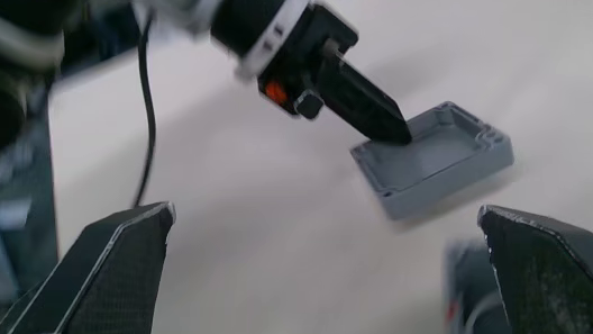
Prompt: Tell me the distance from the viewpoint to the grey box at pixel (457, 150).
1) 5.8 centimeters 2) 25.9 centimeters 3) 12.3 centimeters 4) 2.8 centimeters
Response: 2

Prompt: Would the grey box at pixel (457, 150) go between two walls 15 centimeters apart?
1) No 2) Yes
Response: 2

